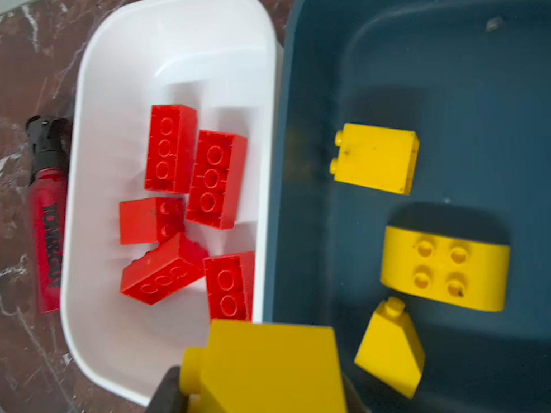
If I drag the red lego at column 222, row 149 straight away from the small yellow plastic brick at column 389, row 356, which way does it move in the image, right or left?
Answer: left
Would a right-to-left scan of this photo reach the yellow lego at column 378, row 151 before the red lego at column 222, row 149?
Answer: yes
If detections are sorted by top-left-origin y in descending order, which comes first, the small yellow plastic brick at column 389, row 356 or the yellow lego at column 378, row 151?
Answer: the small yellow plastic brick
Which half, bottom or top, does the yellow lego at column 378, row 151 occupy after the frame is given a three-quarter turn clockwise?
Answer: top
